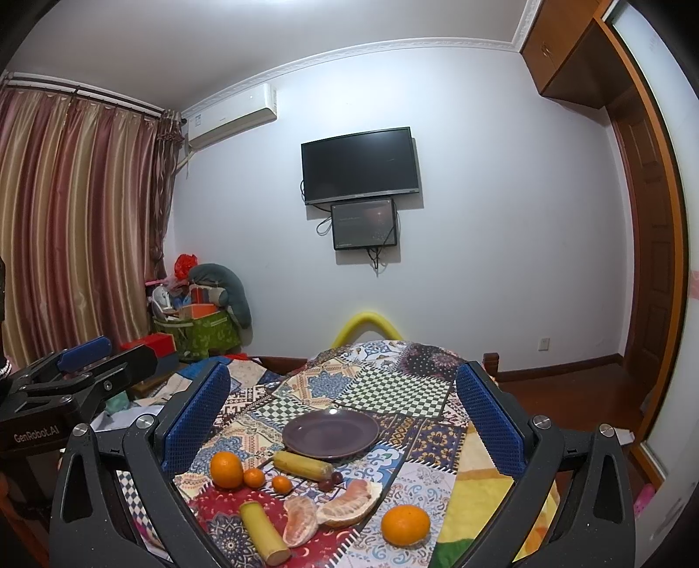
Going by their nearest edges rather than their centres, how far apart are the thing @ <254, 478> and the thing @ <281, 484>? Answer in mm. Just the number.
14
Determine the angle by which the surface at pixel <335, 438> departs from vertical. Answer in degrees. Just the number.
86
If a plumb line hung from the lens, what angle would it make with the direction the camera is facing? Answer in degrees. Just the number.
84
